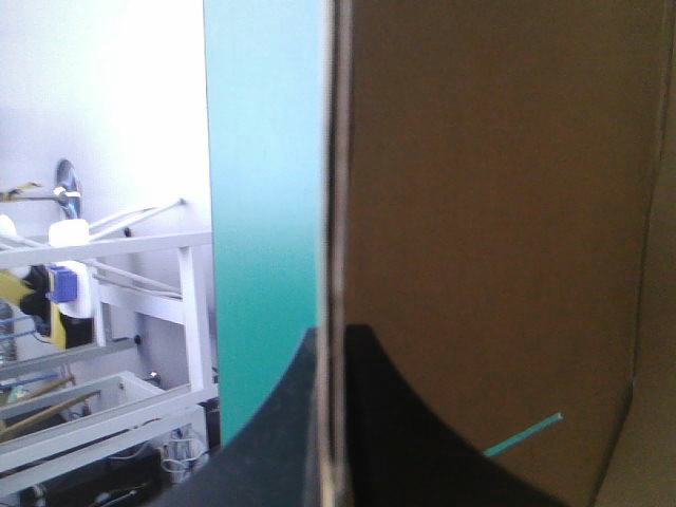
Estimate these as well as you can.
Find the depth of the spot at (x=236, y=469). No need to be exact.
7 cm from the camera.
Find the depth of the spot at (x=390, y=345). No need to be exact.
15 cm from the camera.
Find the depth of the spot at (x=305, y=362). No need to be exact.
10 cm from the camera.
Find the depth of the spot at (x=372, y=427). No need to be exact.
8 cm from the camera.
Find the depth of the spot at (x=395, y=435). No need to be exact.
7 cm from the camera.
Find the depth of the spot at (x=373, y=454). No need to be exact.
7 cm from the camera.
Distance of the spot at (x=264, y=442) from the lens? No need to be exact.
I'd estimate 7 cm.
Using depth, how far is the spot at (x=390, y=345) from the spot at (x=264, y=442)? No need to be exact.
About 9 cm apart.
